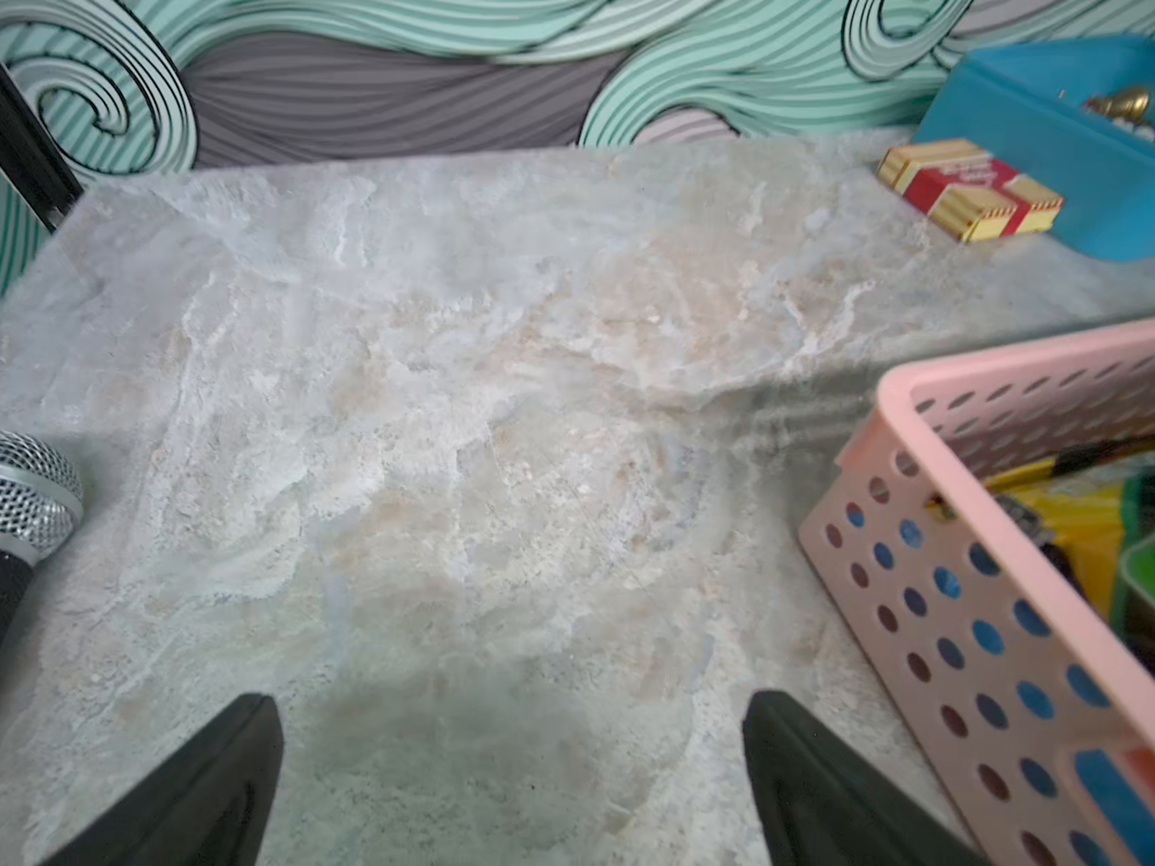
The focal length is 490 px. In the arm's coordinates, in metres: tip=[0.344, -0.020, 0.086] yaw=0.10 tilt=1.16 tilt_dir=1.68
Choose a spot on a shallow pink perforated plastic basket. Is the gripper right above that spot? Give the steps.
Shallow pink perforated plastic basket: at (1017, 698)
Spot straight below the gripper: (513, 777)
Error right in the image ~ 0.129 m
Error up in the image ~ 0.009 m
Image right, in the arm's axes = (cos(yaw), sin(yaw)) = (cos(0.10), sin(0.10)) = (0.995, 0.100)
Image up, in the arm's axes = (-sin(yaw), cos(yaw)) = (-0.100, 0.995)
Move = error right * image right + error up * image up = 0.129 * (0.995, 0.100) + 0.009 * (-0.100, 0.995) = (0.127, 0.022) m
Goal = tip + move = (0.344, -0.020) + (0.127, 0.022) = (0.471, 0.002) m
Length of the move = sqrt(0.127**2 + 0.022**2) = 0.129 m
Lined up (within 0.02 m)? 0.129 >= 0.02, so no
